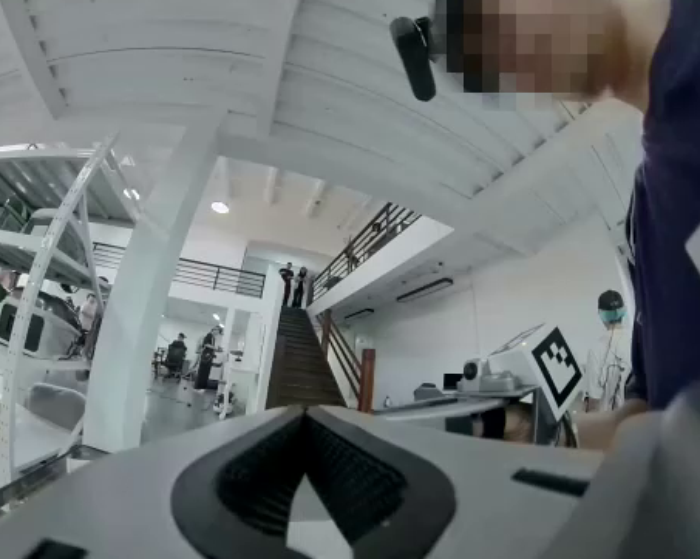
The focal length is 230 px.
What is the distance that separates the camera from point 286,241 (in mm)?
6865

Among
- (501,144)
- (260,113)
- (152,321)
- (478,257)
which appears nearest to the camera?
(152,321)

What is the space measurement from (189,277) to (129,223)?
228.44 inches

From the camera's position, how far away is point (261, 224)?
21.969 ft

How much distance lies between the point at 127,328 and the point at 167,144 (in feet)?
4.694

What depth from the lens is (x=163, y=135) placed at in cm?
122.2

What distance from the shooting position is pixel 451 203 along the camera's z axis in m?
2.220

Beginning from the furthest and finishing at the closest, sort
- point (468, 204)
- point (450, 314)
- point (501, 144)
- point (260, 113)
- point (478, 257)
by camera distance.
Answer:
point (450, 314) > point (478, 257) > point (468, 204) > point (501, 144) > point (260, 113)

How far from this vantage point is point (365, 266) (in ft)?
14.476

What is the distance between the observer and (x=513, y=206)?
2126 millimetres

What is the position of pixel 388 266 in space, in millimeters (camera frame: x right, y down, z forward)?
(610, -209, 3712)

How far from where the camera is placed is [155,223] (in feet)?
3.124

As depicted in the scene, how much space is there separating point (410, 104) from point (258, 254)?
6219mm

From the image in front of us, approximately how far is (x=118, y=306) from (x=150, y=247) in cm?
33.9

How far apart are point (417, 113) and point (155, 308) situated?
212.7 cm

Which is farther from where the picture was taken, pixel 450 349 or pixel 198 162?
pixel 450 349

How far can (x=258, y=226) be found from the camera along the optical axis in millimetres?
6669

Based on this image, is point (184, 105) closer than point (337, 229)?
Yes

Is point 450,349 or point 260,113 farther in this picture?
point 450,349

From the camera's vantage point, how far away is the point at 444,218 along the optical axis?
235.9 cm

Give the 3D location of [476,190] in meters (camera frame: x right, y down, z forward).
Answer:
(1.307, -0.904, 2.251)

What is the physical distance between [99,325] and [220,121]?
1.546 metres

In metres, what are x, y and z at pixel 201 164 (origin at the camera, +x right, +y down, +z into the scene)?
(-0.898, -0.749, 1.201)
